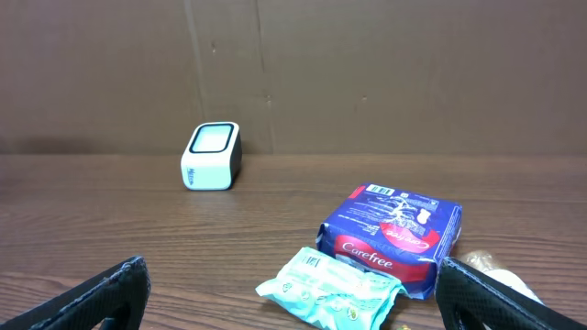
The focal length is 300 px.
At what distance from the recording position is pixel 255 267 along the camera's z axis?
351mm

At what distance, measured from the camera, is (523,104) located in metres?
0.521

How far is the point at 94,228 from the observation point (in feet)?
1.481

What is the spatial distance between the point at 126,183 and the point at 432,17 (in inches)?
24.97

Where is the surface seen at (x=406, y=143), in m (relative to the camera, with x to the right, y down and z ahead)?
(0.232, -0.040, 0.595)

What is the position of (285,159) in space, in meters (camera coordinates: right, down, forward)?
(-0.011, -0.008, 0.623)

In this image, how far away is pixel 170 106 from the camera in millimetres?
667

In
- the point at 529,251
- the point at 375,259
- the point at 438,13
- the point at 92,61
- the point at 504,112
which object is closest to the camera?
the point at 375,259

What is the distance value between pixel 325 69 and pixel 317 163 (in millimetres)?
182

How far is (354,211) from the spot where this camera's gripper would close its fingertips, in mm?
258

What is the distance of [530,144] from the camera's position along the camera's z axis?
546 millimetres

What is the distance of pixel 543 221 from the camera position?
0.383 meters

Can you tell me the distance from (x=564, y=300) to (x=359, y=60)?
43.6cm

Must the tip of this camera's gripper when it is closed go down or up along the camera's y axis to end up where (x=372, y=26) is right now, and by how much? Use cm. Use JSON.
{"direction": "up", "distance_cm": 27.5}

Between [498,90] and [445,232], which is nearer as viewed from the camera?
[445,232]

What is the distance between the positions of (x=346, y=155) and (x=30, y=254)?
537 mm

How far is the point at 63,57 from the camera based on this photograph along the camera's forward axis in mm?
669

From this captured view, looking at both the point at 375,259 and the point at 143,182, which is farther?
the point at 143,182

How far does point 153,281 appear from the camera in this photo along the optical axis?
0.343 meters

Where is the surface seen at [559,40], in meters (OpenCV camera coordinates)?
(0.430, -0.196, 0.472)

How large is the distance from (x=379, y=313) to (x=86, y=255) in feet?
1.234

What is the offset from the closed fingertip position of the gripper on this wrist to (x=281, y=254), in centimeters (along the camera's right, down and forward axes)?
(-1.2, 7.7, 27.2)

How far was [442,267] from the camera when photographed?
3.63 inches

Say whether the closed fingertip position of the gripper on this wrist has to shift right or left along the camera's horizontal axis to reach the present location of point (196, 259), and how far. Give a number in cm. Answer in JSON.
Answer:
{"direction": "left", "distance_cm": 11.7}

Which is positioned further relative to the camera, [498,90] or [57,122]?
[57,122]

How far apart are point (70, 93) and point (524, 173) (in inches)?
37.91

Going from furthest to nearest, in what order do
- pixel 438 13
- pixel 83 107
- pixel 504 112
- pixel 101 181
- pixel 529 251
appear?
pixel 83 107
pixel 101 181
pixel 504 112
pixel 438 13
pixel 529 251
